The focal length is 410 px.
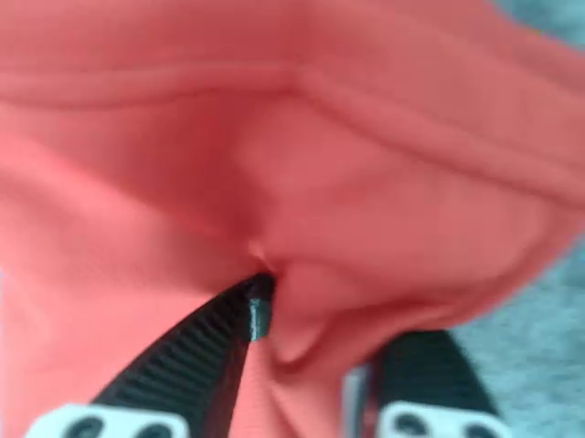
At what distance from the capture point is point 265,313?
121 millimetres

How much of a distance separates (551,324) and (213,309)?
93 mm

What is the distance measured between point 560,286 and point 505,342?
0.02 metres

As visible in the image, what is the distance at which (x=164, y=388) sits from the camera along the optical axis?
0.274 feet

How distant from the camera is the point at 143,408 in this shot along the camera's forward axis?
0.259 feet

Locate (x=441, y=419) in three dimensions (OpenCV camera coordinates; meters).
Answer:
(0.026, 0.037, 0.077)

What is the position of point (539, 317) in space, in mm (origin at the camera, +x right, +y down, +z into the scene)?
(66, 27, 115)

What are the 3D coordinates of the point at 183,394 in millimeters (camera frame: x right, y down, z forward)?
(-24, 35, 83)

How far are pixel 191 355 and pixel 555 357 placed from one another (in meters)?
0.10

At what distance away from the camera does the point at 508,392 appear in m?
0.12

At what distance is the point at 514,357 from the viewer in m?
0.12

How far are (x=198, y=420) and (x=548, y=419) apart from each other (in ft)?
0.36

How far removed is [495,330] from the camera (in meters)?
0.11

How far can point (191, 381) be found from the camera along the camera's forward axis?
0.285ft

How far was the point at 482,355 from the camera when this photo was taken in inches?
4.69

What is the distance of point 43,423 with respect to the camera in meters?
0.07
